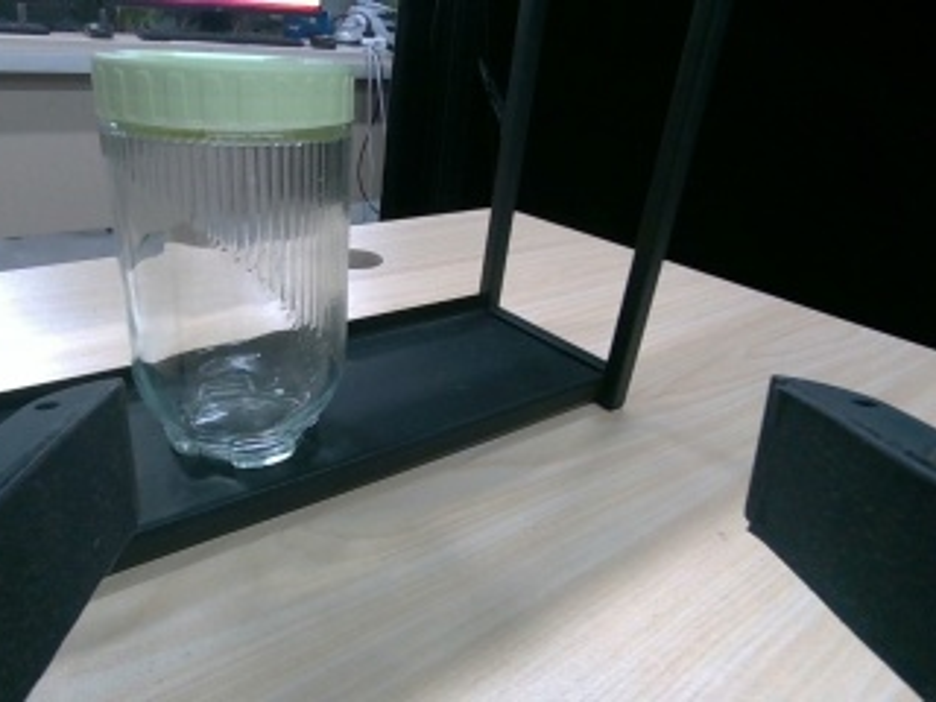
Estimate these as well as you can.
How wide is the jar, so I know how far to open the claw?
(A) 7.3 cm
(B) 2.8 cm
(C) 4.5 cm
A
